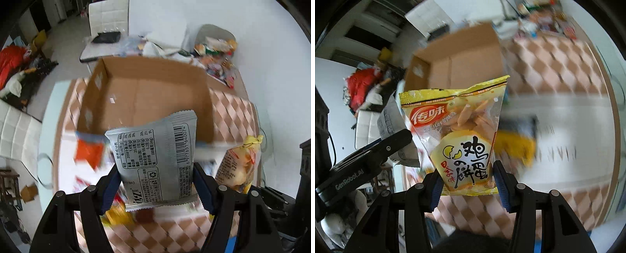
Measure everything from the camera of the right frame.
Depth to the surface at (391, 85), please. Tell me briefly. It's roughly 59.0 inches from the lens.
The yellow egg-cracker bag at pixel (459, 124) and the surface at (539, 40): which of them is farther from the lens? Tell me briefly. My answer is the surface at (539, 40).
Measure the surface at (485, 214) to the yellow egg-cracker bag at pixel (459, 124), straight line. Tell me briefly. Somewhere around 14.4 inches.
The surface at (536, 201) closer than the surface at (485, 214)? Reply YES or NO. YES.
Out of the surface at (507, 203) and the surface at (374, 86), which one is the farther away? Tell me briefly. That's the surface at (374, 86).
How much distance separates the camera from the surface at (484, 215)? Tell me briefly. Around 13.1 inches.
